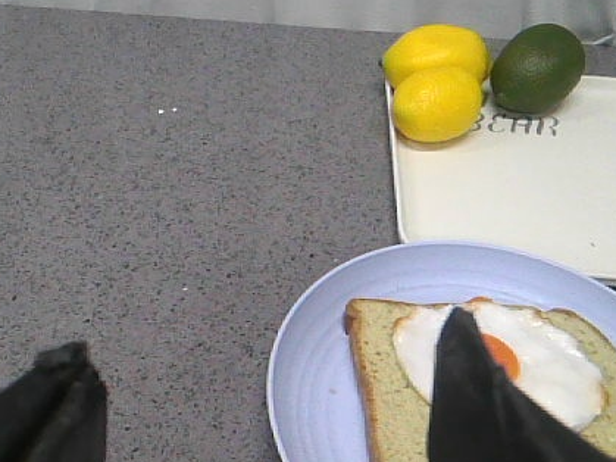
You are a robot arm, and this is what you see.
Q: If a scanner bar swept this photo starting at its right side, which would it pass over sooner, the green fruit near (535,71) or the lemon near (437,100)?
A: the green fruit
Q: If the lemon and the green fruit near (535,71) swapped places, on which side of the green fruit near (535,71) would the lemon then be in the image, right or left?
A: right
